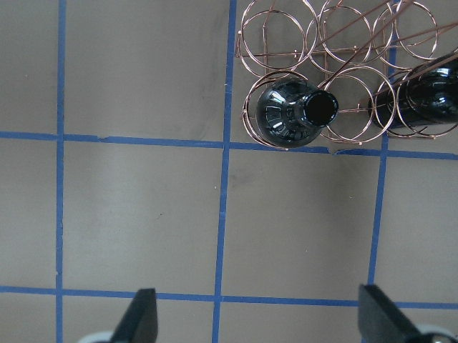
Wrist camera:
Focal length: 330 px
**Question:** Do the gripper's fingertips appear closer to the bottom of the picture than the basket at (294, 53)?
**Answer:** Yes

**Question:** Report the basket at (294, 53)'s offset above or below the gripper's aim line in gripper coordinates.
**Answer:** Up by 198 mm

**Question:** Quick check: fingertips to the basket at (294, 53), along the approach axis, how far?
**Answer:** 337 mm

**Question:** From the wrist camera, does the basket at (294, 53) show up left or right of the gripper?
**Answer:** Right

